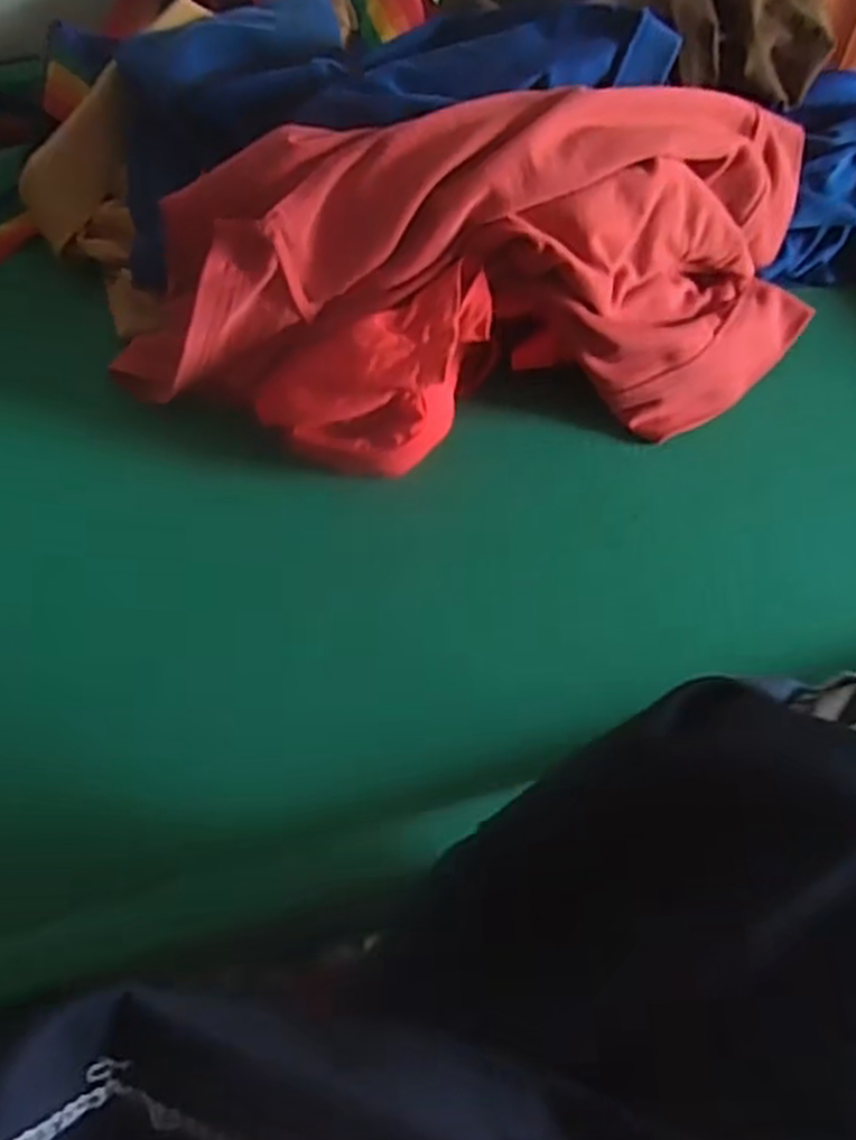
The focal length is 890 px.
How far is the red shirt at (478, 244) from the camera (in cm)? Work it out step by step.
Endpoints: (115, 376), (788, 292)
Actual span ~ 34.8 cm
Span in the image = sqrt((788 - 115)**2 + (376 - 292)**2) = 678 px
Distance from the camera = focal length * actual span / span in the image = 890 * 34.8 / 678 = 45.7 cm
